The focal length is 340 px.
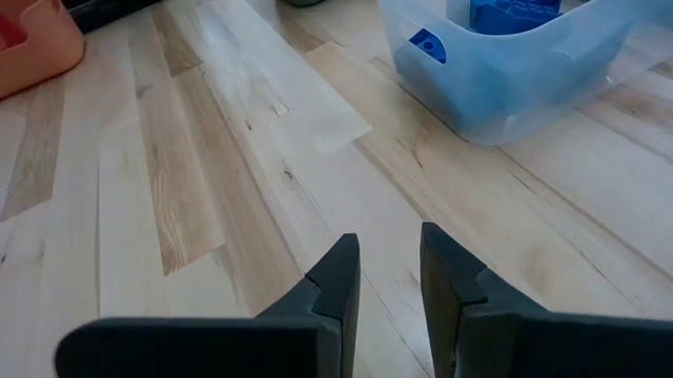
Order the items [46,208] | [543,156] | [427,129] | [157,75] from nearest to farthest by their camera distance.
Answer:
[543,156] < [427,129] < [46,208] < [157,75]

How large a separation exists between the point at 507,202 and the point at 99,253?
27.7 cm

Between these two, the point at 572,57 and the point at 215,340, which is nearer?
the point at 215,340

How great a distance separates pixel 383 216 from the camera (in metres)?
0.21

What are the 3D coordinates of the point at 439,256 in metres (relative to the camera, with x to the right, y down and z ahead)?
(0.024, 0.016, 0.083)

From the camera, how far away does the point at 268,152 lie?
0.27m

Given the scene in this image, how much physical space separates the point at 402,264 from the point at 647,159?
153 millimetres

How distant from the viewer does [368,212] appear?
21.3 centimetres

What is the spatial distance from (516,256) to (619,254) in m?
0.05

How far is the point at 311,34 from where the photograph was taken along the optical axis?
0.38m

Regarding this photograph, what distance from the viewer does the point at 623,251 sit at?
16.5 centimetres

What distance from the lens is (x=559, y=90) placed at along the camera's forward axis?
0.22 meters

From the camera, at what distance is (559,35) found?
169 millimetres

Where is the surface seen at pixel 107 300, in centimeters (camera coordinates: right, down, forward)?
(-14.9, 7.1, 21.5)

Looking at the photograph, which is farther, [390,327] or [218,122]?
[218,122]

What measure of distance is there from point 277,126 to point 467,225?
0.17 metres

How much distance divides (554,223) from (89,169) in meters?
0.37

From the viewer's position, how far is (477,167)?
0.22m

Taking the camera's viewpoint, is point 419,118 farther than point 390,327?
Yes

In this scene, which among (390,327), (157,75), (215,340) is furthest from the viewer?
(157,75)

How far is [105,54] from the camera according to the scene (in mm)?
479

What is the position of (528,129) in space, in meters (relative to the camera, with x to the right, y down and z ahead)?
(0.123, -0.040, 0.223)

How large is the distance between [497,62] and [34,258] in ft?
1.12
